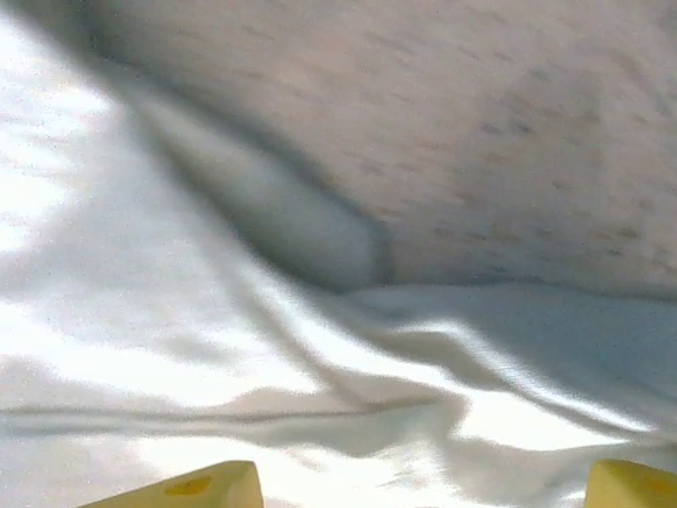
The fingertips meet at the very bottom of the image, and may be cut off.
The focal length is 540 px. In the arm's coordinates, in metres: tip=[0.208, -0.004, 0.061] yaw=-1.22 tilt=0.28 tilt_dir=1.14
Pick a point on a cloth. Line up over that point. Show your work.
Cloth: at (422, 426)
Spot straight below the gripper: (457, 378)
Gap right in the picture ≈ -0.010 m
Gap up in the picture ≈ -0.018 m
Picture right, in the arm's axes = (cos(yaw), sin(yaw)) = (cos(-1.22), sin(-1.22)) = (0.344, -0.939)
Picture up, in the arm's axes = (-sin(yaw), cos(yaw)) = (0.939, 0.344)
Move = gap right * picture right + gap up * picture up = -0.010 * (0.344, -0.939) + (-0.018) * (0.939, 0.344) = (-0.020, 0.003) m
Target = tip + move = (0.208, -0.004) + (-0.020, 0.003) = (0.188, -0.001) m
Length of the move = sqrt((-0.020)^2 + 0.003^2) = 0.02022 m
Lined up already (within 0.02 m)? 0.02022 >= 0.02, so no
